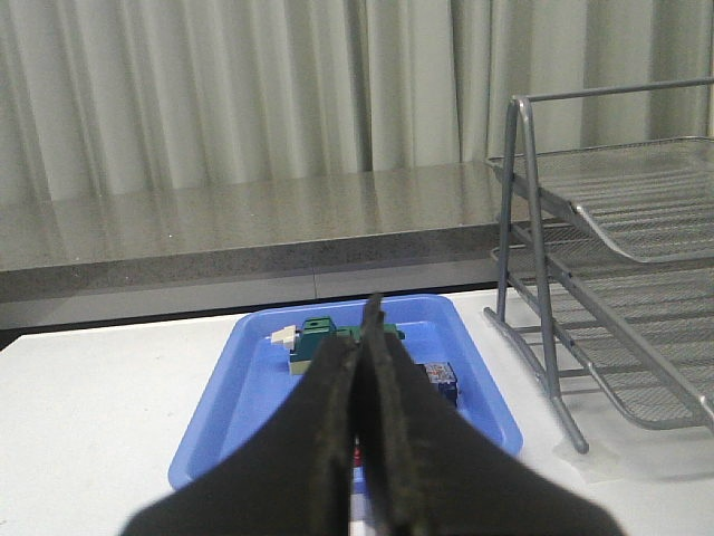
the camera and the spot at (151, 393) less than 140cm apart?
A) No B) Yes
B
